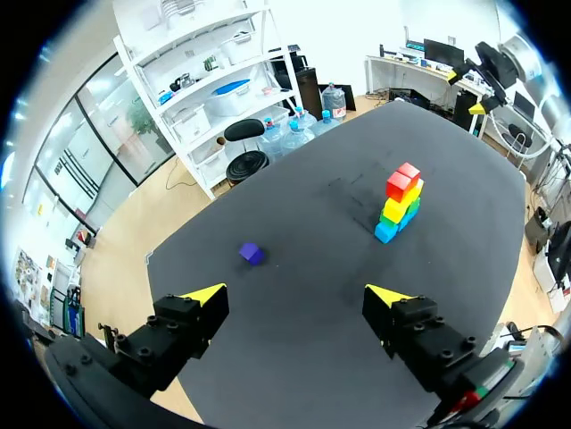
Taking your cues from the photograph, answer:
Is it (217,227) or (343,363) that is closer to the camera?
(343,363)

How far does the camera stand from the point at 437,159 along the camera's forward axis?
1.324 feet

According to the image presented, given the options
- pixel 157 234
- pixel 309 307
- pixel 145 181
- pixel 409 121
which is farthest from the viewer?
pixel 145 181

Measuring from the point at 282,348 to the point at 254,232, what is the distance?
0.236 meters

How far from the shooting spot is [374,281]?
0.281 m

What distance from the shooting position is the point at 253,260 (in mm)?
336

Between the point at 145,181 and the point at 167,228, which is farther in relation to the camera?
the point at 145,181

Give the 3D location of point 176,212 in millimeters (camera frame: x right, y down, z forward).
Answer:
(-1206, -64, 1648)

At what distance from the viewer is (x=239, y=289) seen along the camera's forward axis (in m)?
0.324

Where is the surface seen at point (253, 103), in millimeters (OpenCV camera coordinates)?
(-325, -923, 1279)

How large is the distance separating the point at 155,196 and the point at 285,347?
2.505 m

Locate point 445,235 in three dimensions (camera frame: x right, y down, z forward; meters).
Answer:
(0.305, 0.034, 0.287)

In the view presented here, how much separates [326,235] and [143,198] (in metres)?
2.751

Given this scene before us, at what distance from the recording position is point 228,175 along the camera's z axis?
117.9 centimetres

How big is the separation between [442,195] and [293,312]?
0.412m

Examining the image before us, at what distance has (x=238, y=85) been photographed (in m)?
1.125

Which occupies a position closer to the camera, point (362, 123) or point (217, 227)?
point (217, 227)

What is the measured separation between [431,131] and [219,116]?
5.071 feet

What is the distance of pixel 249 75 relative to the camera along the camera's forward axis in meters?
1.412

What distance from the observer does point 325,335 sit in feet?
0.819

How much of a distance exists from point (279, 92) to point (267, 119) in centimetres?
34.3

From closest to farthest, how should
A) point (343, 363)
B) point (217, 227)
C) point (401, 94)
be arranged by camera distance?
1. point (343, 363)
2. point (217, 227)
3. point (401, 94)

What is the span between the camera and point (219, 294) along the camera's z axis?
0.097m
